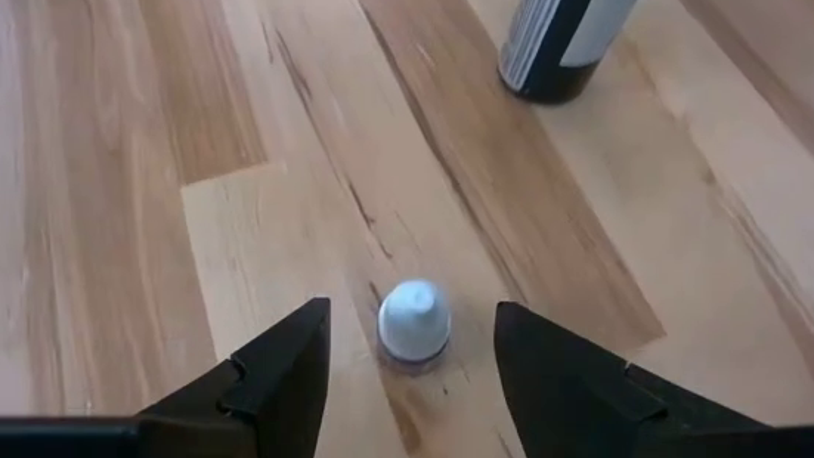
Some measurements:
Left or right of the claw is the larger dark bottle at pixel (569, 25)?
=> right
How far do I need to slide sideways to line up with the tiny food coloring bottle at pixel (414, 324)?
=> left: 0.003 meters
Report the distance the larger dark bottle at pixel (569, 25) lies ahead of the fingertips along the gripper's heading.
=> 0.062 meters
